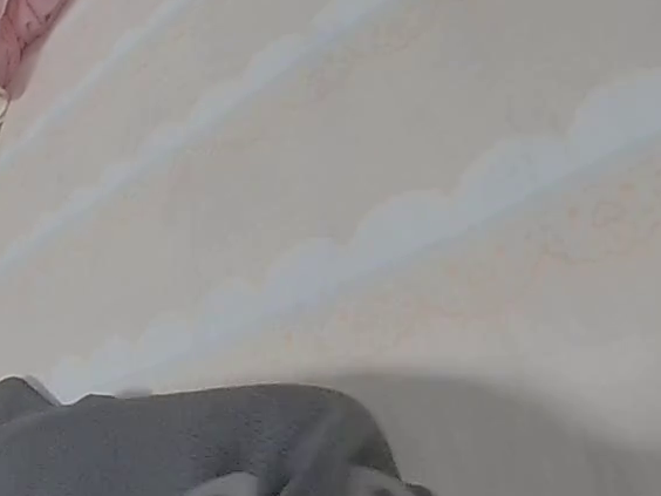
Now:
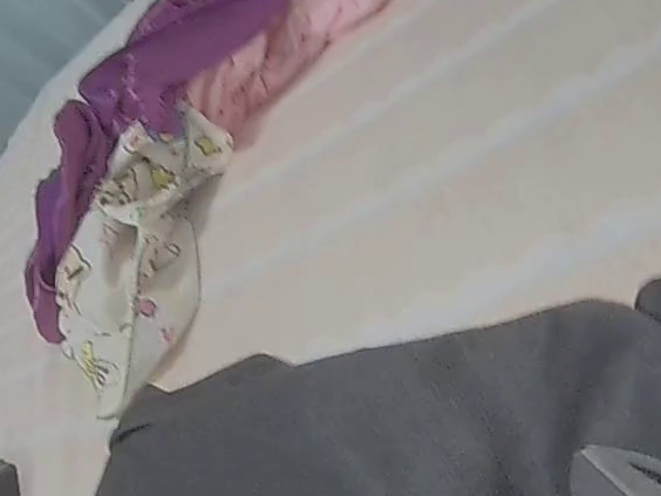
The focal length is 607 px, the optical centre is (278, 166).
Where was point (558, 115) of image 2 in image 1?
[329, 45]
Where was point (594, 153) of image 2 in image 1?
[372, 105]
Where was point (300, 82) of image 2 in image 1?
[72, 3]
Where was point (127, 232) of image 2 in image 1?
out of view
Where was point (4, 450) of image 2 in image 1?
out of view
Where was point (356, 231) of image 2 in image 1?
[105, 215]
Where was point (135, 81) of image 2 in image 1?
out of view
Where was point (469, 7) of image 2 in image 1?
out of view
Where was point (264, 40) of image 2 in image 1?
out of view
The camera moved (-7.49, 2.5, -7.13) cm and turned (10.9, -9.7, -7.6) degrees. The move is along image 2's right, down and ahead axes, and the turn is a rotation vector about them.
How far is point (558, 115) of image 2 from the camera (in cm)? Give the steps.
In image 1: (329, 45)
Lens distortion: too large to triangulate
Estimated depth ≈ 25.6 cm
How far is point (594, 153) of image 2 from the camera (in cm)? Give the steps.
In image 1: (372, 105)
Lens distortion: too large to triangulate
Estimated depth ≈ 22.9 cm
